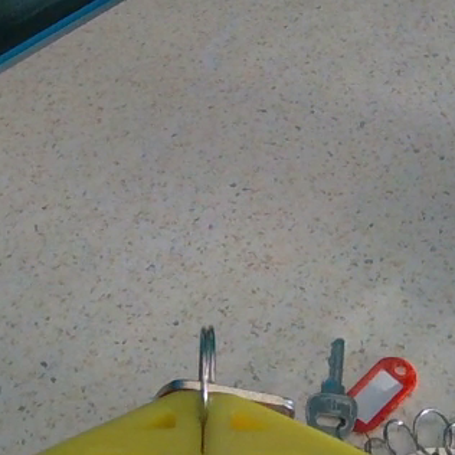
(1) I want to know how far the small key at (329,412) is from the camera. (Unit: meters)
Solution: Roughly 0.286 m from the viewpoint.
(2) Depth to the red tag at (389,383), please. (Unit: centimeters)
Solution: Around 29.1 cm.
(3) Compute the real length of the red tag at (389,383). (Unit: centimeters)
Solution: Probably 4.0 cm.
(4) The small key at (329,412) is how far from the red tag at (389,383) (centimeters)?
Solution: My estimate is 3.6 cm.
